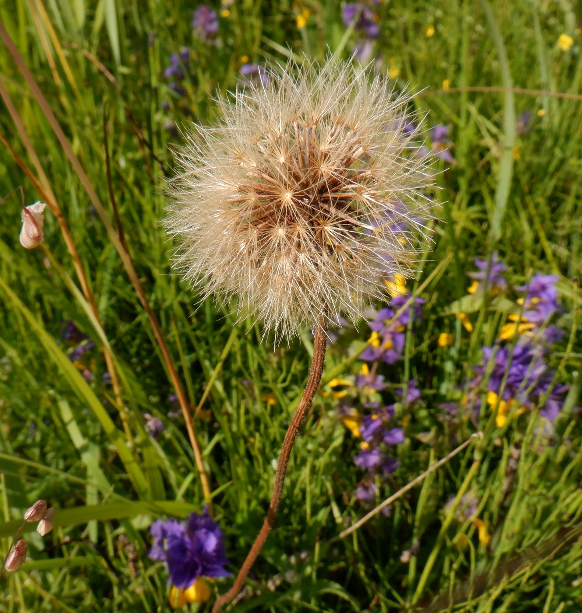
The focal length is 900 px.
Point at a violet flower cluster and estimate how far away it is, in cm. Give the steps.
Location: (518, 350)
Edge pixels: (496, 253), (517, 413)
Size in the image = √((517 − 496)² + (413 − 253)²) = 161 px
Physical size ≈ 4.3 cm
Distance = focal length × physical size / size in the image = 900 × 4.3 / 161 = 24.0 cm
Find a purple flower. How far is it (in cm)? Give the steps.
Location: (189, 548)
Edge pixels: (150, 531), (229, 573)
Size in the image = √((229 − 150)² + (573 − 531)²) = 89 px
Physical size ≈ 2.1 cm
Distance = focal length × physical size / size in the image = 900 × 2.1 / 89 = 21.2 cm
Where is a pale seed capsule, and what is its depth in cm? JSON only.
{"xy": [32, 225], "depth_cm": 17.1}
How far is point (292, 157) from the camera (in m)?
0.175
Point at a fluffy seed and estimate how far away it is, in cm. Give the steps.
Location: (302, 196)
Edge pixels: (218, 297), (390, 86)
Size in the image = √((390 − 218)² + (297 − 86)²) = 272 px
Physical size ≈ 5.3 cm
Distance = focal length × physical size / size in the image = 900 × 5.3 / 272 = 17.5 cm
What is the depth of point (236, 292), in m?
0.181
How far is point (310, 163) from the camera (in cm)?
17.4
